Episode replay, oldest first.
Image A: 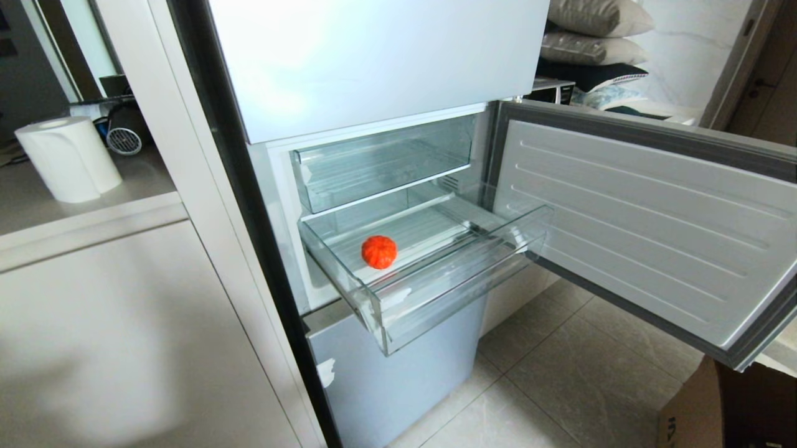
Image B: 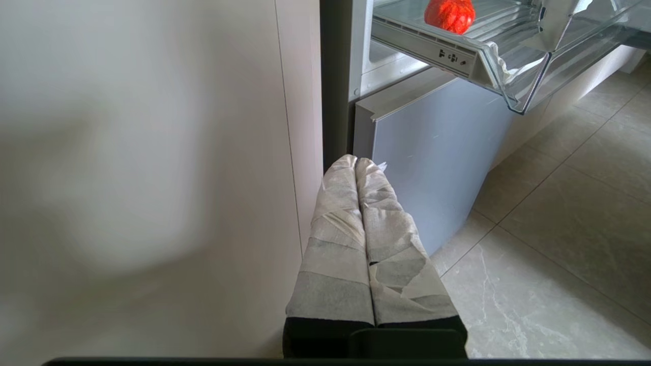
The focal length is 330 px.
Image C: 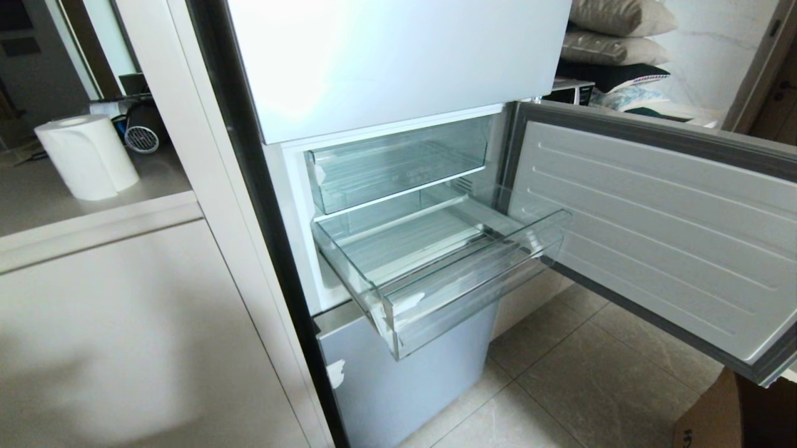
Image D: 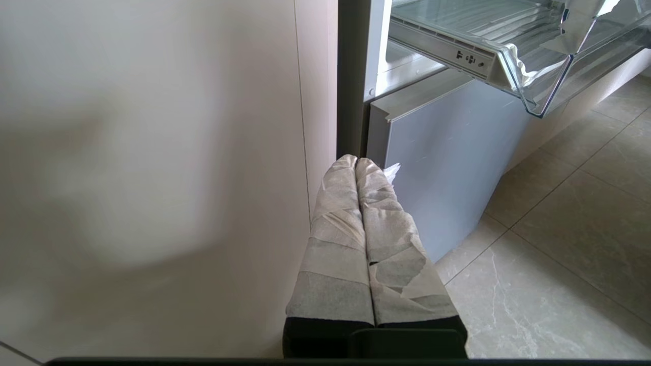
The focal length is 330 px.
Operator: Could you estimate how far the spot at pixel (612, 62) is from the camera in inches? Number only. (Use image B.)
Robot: 76.8
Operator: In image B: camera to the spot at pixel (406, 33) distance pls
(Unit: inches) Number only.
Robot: 19.1
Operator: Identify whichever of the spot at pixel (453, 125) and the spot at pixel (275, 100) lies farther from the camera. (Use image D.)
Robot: spot at pixel (453, 125)
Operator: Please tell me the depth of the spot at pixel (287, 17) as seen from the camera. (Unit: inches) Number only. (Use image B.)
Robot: 15.9
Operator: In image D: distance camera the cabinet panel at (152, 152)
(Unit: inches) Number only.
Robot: 14.9
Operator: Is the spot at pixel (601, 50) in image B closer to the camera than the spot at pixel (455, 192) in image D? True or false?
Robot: true
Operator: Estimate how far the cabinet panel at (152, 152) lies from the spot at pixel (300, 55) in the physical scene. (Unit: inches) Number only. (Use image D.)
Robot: 8.6
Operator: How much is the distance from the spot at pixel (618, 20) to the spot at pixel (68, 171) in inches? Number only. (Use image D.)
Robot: 37.8
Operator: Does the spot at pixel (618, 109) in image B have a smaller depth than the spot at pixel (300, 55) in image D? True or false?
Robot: false
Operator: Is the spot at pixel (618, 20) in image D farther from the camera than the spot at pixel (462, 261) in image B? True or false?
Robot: false
